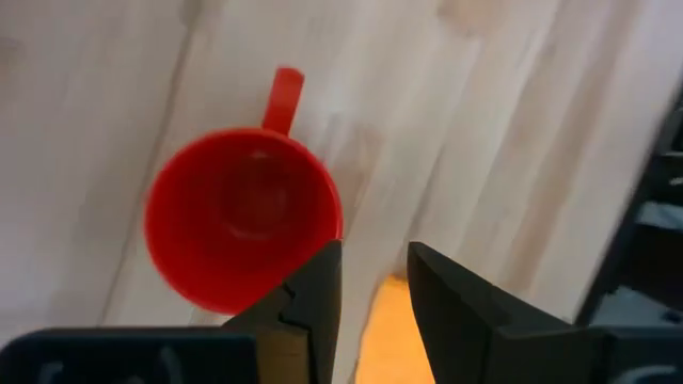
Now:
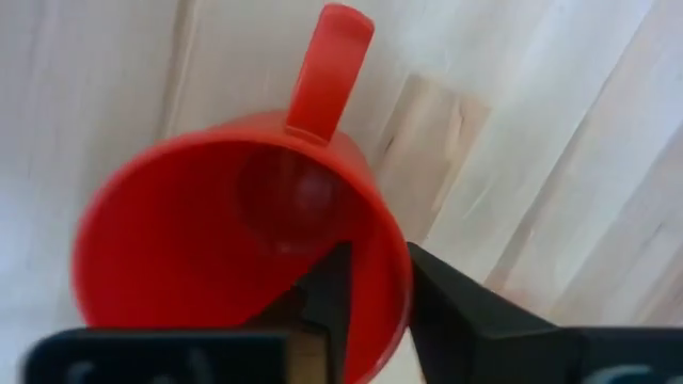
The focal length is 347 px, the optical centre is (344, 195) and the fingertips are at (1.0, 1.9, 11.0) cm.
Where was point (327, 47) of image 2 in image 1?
[278, 94]
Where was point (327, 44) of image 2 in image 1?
[278, 92]
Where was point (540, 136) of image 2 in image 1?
[420, 145]
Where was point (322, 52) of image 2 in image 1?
[276, 96]
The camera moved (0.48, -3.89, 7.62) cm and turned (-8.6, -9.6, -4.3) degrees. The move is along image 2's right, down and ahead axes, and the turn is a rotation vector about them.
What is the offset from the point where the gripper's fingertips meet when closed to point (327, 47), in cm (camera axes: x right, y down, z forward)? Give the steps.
In image 1: (278, 94)
Lens distortion: small
With the camera's turn undone = (278, 94) rotated by (8.6, 9.6, 4.3) degrees = (345, 34)
Disparity in x = 345 - 327 = 18 px
Pixels from centre = 345 - 344 = 1 px
Depth = (focal length · move right - pixels from centre · move ahead) / disparity = (347 · 0.48 - 1 · 7.62) / 18 = (166.56 - 7.62) / 18 = 158.94 / 18 = 8.8 cm
Right of the camera = (x - centre x) · depth / focal length = (327 - 344) · 8.8 / 347 = -0.4 cm
Down from the camera = (y - centre y) · depth / focal length = (47 - 195) · 8.8 / 347 = -3.8 cm
From the fingertips = (right, down, depth) - fingertips = (-0.4, -3.8, 8.8) - (1.0, 1.9, 11.0) = (-1.4, -5.7, -2.2) cm
Between the fingers? no
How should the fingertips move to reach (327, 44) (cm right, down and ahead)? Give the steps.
In image 1: (278, 92)
Lens distortion: small
With the camera's turn undone = (278, 92) rotated by (8.6, 9.6, 4.3) degrees = (345, 32)
Disparity in x = 345 - 327 = 18 px
Pixels from centre = 345 - 344 = 1 px
Depth = (focal length · move right - pixels from centre · move ahead) / disparity = (347 · 0.48 - 1 · 7.62) / 18 = (166.56 - 7.62) / 18 = 158.94 / 18 = 8.8 cm
Right of the camera = (x - centre x) · depth / focal length = (327 - 344) · 8.8 / 347 = -0.4 cm
Down from the camera = (y - centre y) · depth / focal length = (44 - 195) · 8.8 / 347 = -3.8 cm
From the fingertips = (right, down, depth) - fingertips = (-0.4, -3.8, 8.8) - (1.0, 1.9, 11.0) = (-1.4, -5.7, -2.2) cm
Between the fingers? no
